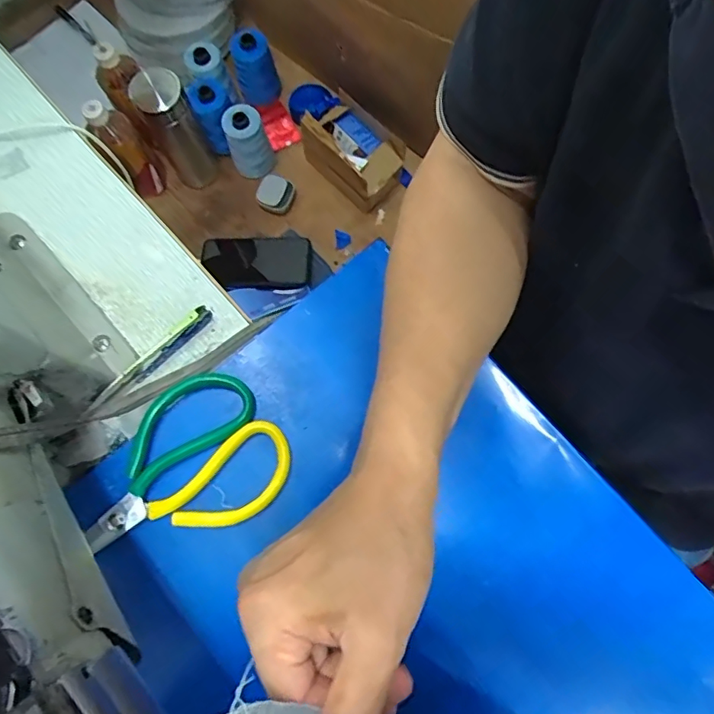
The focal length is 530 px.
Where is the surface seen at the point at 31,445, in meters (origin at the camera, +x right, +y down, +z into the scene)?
(-0.179, 0.049, 0.295)

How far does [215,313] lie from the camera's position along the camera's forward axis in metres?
0.432

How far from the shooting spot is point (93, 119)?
69.8 centimetres

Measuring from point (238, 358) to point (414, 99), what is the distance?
53.0 centimetres

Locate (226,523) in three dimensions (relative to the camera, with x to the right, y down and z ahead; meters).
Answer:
(-0.091, 0.116, 0.372)

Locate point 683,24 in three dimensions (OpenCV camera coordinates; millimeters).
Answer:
(106, -108, 173)

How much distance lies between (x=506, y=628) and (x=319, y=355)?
0.778 ft

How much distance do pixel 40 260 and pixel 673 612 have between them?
55.8 centimetres

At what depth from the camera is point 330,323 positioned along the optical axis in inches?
16.00

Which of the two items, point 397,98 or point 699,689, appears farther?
point 397,98

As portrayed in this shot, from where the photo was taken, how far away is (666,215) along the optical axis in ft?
0.757

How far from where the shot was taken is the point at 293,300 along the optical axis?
0.840 metres

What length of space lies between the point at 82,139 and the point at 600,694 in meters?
0.596

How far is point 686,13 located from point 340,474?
31.9cm

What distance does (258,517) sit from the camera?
0.374m

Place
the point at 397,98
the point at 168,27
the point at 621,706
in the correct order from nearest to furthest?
the point at 621,706 → the point at 397,98 → the point at 168,27

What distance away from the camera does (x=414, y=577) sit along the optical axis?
0.233 metres

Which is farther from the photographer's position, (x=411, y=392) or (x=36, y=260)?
(x=36, y=260)

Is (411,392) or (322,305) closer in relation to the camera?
(411,392)

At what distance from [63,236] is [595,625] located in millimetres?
518

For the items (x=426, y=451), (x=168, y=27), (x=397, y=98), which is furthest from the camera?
(x=168, y=27)

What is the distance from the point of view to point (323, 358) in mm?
404

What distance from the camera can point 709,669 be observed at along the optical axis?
0.380 meters
